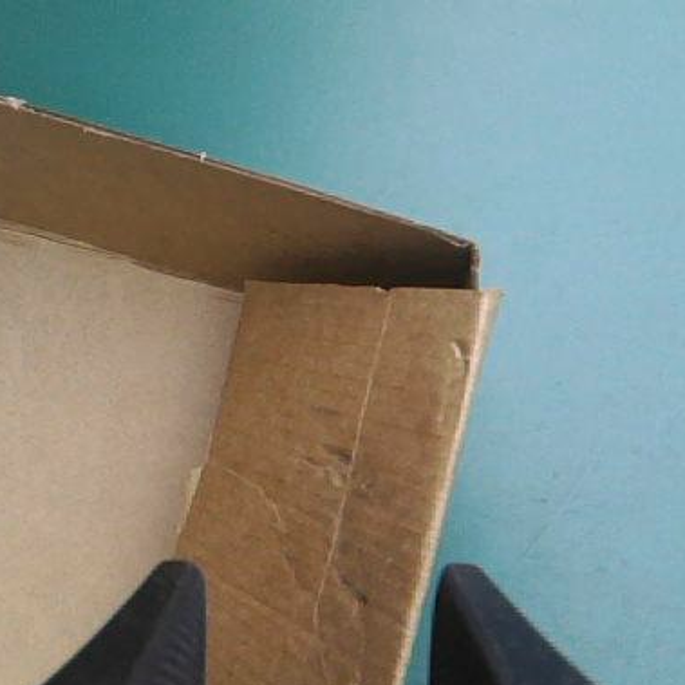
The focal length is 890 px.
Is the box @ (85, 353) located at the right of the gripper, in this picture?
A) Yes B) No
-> B
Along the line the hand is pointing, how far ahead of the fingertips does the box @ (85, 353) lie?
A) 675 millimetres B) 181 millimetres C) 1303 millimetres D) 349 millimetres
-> B
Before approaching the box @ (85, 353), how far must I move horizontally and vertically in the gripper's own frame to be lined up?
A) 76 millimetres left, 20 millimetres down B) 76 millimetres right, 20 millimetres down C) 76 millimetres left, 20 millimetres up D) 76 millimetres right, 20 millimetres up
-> A
